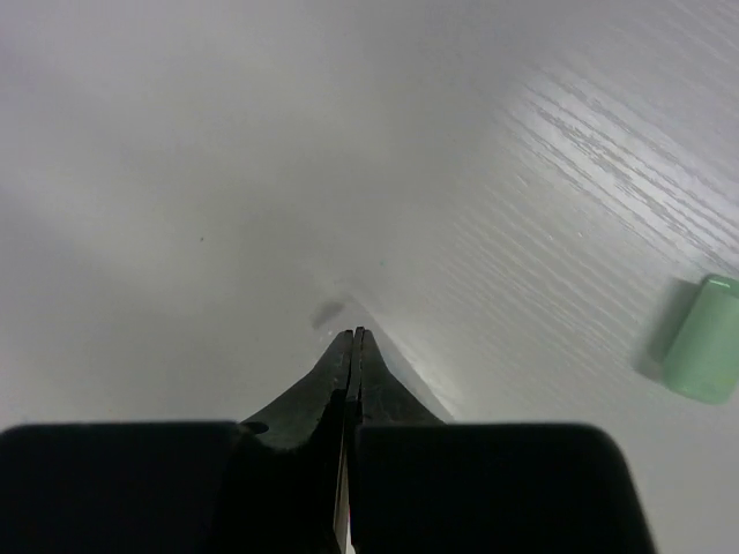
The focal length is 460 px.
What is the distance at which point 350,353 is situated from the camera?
0.391 ft

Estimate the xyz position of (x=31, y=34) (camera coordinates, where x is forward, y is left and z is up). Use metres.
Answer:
(0.179, 0.135, 0.098)

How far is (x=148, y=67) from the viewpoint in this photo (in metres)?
0.177

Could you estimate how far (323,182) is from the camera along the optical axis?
179 millimetres

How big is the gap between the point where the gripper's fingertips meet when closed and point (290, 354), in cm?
5.9

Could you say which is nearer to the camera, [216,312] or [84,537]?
[84,537]

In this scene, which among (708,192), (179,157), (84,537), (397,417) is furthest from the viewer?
(179,157)

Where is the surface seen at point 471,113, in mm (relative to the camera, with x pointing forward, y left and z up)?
(166, -36, 61)

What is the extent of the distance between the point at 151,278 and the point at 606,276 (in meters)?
0.187

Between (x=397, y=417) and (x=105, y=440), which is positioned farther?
(x=397, y=417)

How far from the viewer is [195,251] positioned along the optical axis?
19.2 centimetres

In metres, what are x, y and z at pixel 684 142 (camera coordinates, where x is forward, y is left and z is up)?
(0.159, -0.110, 0.049)

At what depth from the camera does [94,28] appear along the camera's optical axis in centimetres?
17.6

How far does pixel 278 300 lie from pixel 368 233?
0.158ft

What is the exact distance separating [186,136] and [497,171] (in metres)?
0.123

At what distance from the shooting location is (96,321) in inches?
8.13

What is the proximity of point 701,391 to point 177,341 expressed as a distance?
0.721 ft

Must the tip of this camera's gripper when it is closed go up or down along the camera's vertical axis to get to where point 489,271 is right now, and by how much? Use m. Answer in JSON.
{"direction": "up", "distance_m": 0.023}

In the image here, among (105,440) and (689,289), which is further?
(689,289)

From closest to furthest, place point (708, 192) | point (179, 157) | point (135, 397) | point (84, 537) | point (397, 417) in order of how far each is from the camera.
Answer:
point (84, 537), point (397, 417), point (708, 192), point (179, 157), point (135, 397)

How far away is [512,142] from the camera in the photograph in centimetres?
16.6

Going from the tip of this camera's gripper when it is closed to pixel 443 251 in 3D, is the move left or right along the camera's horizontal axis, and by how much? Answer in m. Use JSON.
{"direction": "right", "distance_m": 0.033}

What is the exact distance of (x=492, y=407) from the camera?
19.2cm

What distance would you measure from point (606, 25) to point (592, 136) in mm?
36

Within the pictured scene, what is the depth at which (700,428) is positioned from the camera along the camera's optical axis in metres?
0.182

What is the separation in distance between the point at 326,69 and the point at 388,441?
0.538ft

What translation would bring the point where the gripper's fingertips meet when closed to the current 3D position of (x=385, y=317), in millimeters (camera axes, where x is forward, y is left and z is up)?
(39, -11, 4)
